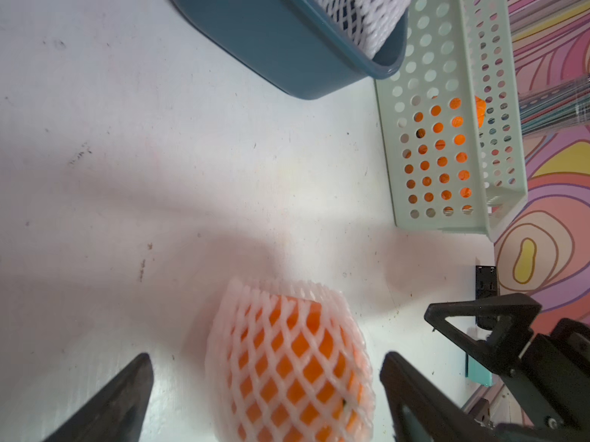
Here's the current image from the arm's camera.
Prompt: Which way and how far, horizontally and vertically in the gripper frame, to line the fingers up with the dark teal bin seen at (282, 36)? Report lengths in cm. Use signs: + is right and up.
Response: [0.8, 10.9]

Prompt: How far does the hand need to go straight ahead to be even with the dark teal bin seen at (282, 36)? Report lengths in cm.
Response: 9.5

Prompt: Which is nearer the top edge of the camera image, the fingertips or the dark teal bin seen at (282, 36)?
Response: the dark teal bin seen at (282, 36)

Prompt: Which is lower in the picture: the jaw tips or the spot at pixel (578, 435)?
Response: the spot at pixel (578, 435)

